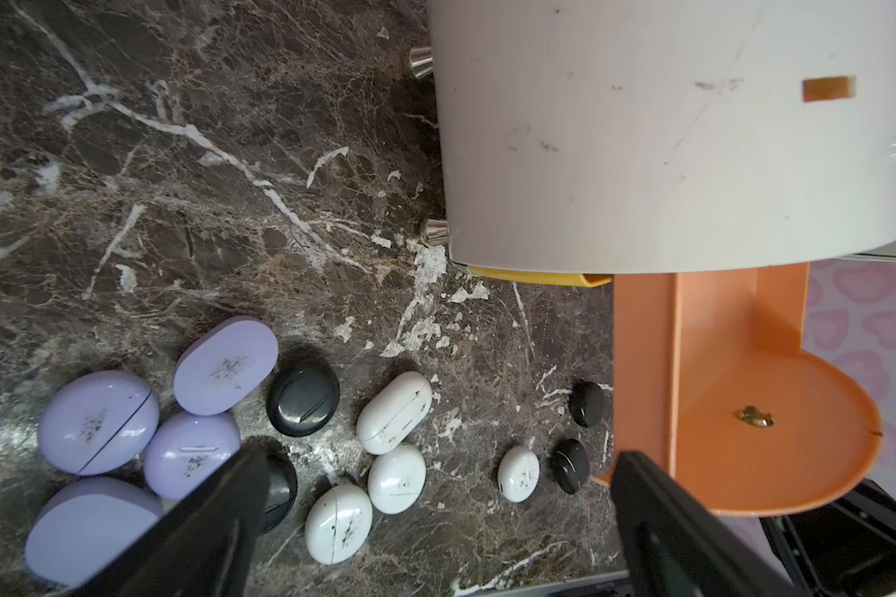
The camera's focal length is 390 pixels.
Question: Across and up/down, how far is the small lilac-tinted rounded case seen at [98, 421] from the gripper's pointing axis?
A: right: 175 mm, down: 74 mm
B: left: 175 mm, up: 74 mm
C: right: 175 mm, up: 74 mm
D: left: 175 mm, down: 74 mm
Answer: D

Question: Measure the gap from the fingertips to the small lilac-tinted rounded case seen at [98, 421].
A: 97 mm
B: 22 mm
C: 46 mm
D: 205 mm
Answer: D

